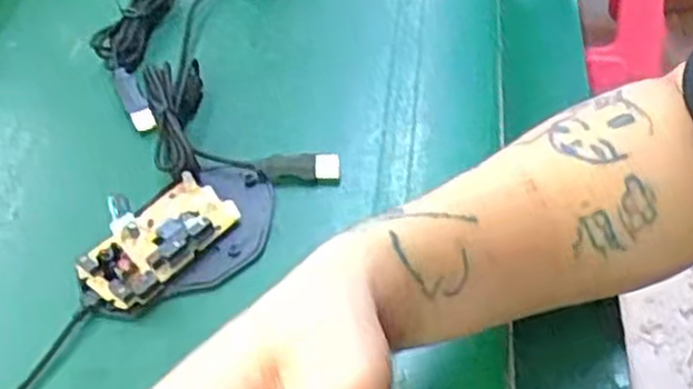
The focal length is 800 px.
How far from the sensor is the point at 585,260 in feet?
1.090

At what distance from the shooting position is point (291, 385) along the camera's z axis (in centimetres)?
23.3

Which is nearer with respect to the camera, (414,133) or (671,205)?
(671,205)

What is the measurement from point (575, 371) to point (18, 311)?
0.283m

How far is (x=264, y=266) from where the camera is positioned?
16.86 inches

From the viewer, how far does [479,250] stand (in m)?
0.310

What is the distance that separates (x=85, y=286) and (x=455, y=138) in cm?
21.9

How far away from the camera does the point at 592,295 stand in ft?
1.151

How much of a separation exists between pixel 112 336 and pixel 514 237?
0.208 metres

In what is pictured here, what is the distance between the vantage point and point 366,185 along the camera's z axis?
45.0 cm

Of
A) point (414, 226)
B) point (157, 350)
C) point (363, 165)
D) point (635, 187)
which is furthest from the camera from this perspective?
point (363, 165)

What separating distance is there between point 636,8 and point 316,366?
127.4 centimetres

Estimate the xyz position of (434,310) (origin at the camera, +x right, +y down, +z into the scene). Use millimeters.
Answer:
(34, 44, 303)

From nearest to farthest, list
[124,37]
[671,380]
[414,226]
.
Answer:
1. [414,226]
2. [124,37]
3. [671,380]

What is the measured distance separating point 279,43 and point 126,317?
0.242m

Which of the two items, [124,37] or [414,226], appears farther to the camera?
[124,37]

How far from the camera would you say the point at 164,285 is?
41.4 cm

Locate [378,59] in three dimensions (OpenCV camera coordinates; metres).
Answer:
(0.021, -0.089, 0.526)

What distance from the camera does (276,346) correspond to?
0.811ft

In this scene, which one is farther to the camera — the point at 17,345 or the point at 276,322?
the point at 17,345

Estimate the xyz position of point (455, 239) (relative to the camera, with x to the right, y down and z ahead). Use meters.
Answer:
(0.042, 0.017, 0.304)

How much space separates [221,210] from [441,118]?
0.141 metres

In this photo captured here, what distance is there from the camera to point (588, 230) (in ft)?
1.077
